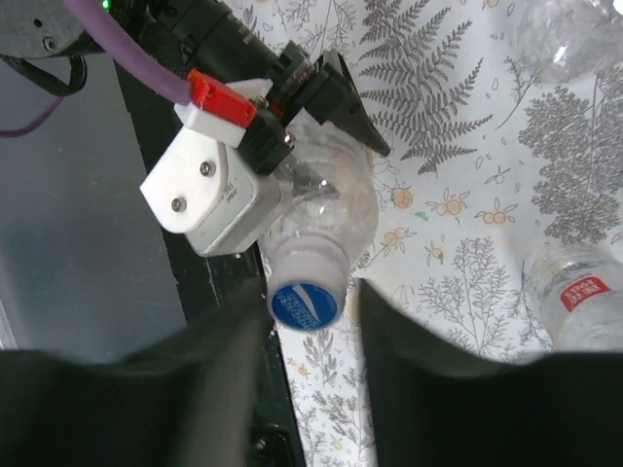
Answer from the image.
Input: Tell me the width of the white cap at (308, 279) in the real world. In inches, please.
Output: 1.1
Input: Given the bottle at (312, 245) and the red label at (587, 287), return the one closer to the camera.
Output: bottle
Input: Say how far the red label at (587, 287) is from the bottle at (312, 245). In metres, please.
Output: 0.174
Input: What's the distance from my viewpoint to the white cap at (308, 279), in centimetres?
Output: 13.6
